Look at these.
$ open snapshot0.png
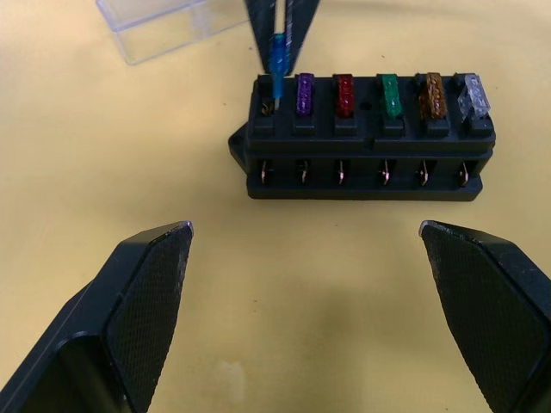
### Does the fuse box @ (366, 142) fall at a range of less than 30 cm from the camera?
yes

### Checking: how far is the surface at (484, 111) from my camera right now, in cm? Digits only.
11.6

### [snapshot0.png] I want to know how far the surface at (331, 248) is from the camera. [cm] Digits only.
13.1

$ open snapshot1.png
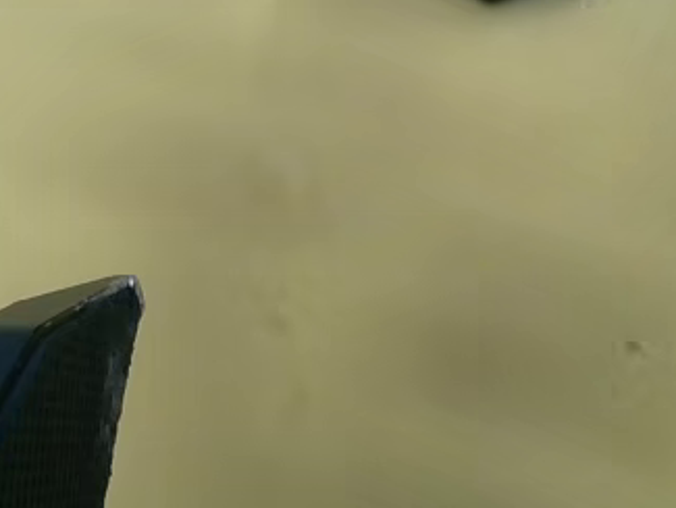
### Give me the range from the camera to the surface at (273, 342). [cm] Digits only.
17.4

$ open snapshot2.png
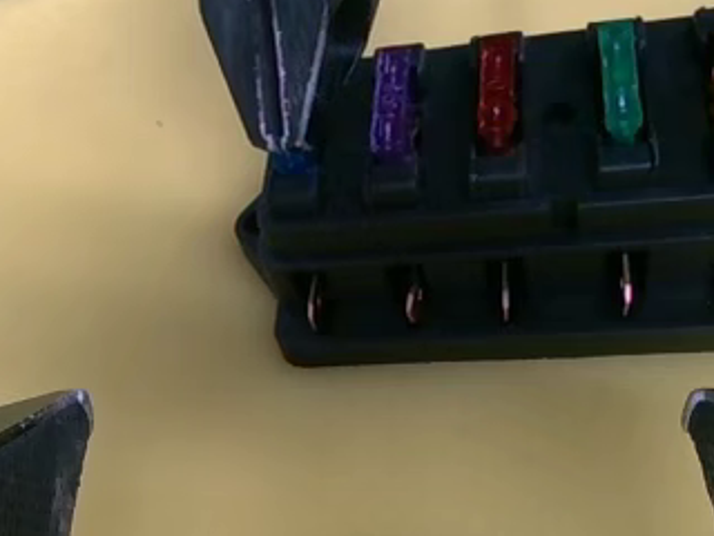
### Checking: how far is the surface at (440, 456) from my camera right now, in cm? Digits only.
13.0

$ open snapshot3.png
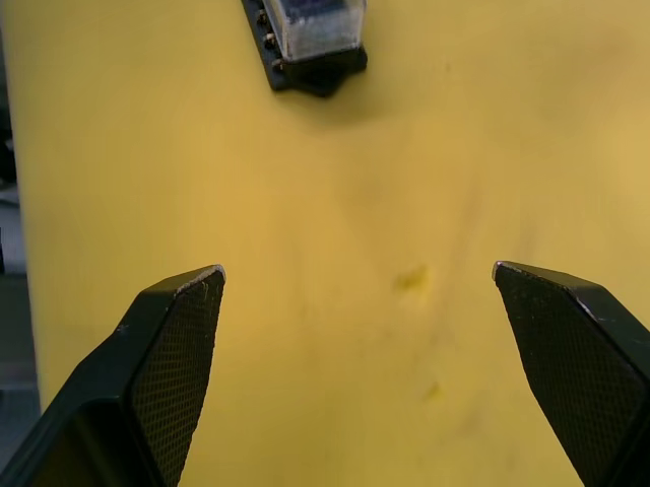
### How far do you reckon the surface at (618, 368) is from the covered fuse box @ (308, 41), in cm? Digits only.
16.7

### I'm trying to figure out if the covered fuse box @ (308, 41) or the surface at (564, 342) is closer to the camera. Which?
surface at (564, 342)

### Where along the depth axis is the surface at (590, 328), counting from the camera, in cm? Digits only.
6.7

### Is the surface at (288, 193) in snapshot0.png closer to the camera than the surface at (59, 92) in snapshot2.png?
yes

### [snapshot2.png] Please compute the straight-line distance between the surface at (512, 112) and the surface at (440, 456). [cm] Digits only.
5.0

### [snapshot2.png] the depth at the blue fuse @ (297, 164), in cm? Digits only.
12.3

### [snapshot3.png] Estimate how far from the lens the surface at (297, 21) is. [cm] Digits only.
16.5

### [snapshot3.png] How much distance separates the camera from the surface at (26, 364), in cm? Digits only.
16.3

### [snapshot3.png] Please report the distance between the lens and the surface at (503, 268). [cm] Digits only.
10.0

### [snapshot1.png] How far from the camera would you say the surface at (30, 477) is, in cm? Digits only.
7.0

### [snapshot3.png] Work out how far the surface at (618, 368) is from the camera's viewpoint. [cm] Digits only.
6.1

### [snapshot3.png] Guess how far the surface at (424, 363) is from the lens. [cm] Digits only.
16.3

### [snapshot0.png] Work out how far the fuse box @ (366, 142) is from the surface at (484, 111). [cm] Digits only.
4.1

